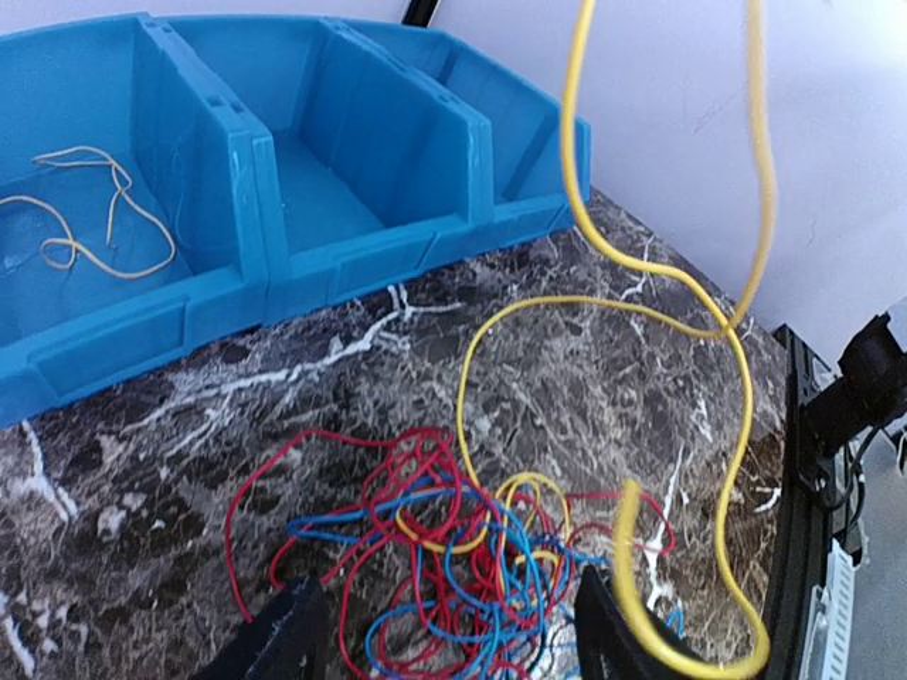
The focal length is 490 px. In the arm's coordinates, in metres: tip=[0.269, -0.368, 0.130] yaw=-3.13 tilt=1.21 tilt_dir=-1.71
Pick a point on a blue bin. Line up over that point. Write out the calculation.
Blue bin: pixel (111, 85)
Where the gripper would land: (348, 655)
Error right in the picture ≈ -0.239 m
Error up in the picture ≈ 0.285 m
Picture right, in the arm's axes = (cos(yaw), sin(yaw)) = (cos(-3.13), sin(-3.13)) = (-1.000, -0.012)
Picture up, in the arm's axes = (-sin(yaw), cos(yaw)) = (0.012, -1.000)
Move = error right · picture right + error up · picture up = -0.239 · (-1.000, -0.012) + 0.285 · (0.012, -1.000) = (0.242, -0.282) m
Target = tip + move = (0.269, -0.368) + (0.242, -0.282) = (0.511, -0.650) m
Length of the move = √(0.242² + (-0.282)²) = 0.372 m
Lined up to begin with (within 0.02 m)? 0.372 ≥ 0.02, so no
